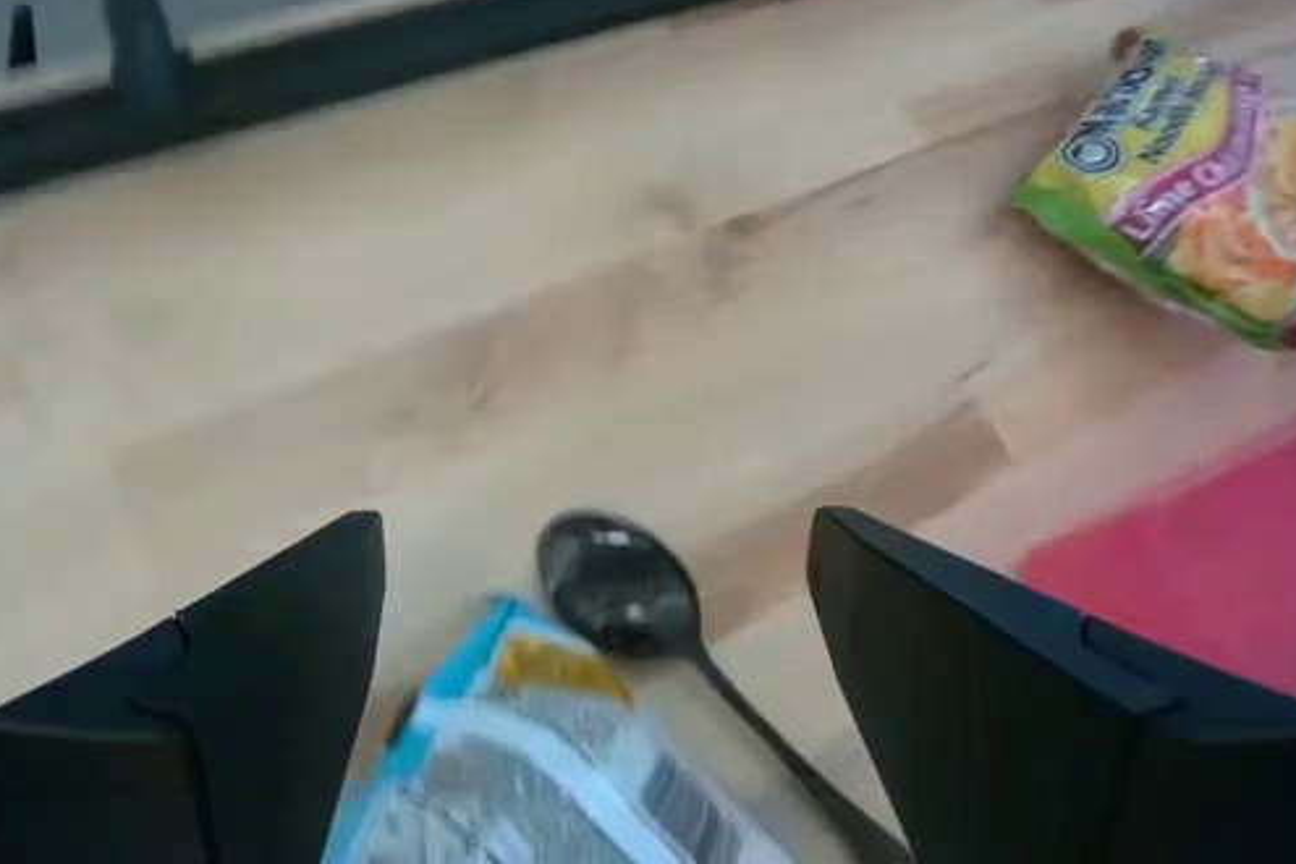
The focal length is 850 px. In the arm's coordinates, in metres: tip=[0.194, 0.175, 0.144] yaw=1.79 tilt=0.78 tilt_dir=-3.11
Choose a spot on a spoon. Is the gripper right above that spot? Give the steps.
Spoon: pixel (613, 587)
Going straight down, the gripper lands at: (484, 667)
Offset right in the image ~ 0.043 m
Offset up in the image ~ 0.027 m
Image right, in the arm's axes = (cos(yaw), sin(yaw)) = (cos(1.79), sin(1.79)) = (-0.217, 0.976)
Image up, in the arm's axes = (-sin(yaw), cos(yaw)) = (-0.976, -0.217)
Move = offset right * image right + offset up * image up = 0.043 * (-0.217, 0.976) + 0.027 * (-0.976, -0.217) = (-0.036, 0.036) m
Target = tip + move = (0.194, 0.175) + (-0.036, 0.036) = (0.158, 0.211) m
Length of the move = sqrt((-0.036)**2 + 0.036**2) = 0.051 m
Lined up (within 0.02 m)? 0.051 >= 0.02, so no
